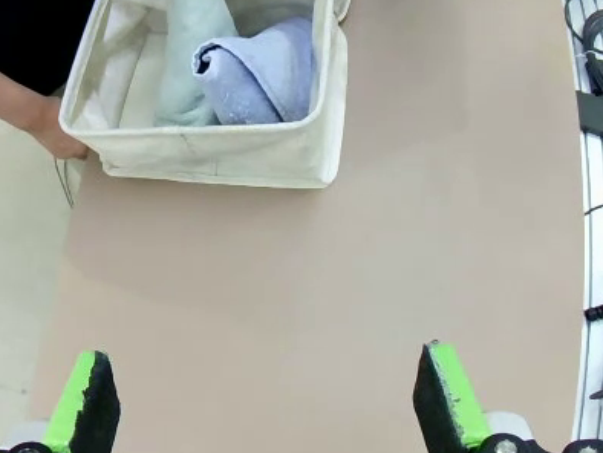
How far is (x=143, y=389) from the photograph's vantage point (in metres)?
0.563

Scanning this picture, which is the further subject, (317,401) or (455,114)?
(455,114)

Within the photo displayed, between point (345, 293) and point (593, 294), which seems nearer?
point (345, 293)

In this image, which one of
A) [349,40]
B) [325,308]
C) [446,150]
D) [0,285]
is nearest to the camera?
[325,308]

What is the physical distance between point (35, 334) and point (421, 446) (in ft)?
4.319

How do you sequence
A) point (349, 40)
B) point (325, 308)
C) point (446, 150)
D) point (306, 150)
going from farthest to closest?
point (349, 40) → point (446, 150) → point (325, 308) → point (306, 150)

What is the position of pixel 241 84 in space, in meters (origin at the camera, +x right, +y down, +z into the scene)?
(-0.053, -0.127, 0.485)

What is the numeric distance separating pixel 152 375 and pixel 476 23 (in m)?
0.582

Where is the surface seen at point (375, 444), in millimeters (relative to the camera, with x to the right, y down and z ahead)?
(78, 219, 529)

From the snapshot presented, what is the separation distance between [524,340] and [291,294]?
253mm

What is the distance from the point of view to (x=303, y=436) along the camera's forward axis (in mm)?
537

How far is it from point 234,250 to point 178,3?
26.8cm

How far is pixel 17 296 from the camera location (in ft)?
4.997

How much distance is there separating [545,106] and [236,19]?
0.393 meters

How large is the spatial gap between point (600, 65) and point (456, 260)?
474 millimetres

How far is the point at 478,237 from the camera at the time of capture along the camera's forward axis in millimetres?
583

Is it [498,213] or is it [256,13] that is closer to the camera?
[498,213]

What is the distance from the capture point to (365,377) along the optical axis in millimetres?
551

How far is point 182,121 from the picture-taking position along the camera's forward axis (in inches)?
22.64

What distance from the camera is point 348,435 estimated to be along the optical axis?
534 mm

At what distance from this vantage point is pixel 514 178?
59.9cm

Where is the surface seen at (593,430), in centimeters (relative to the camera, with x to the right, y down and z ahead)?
(39.2, 27.0, 63.5)

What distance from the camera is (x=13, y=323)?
1.498 metres
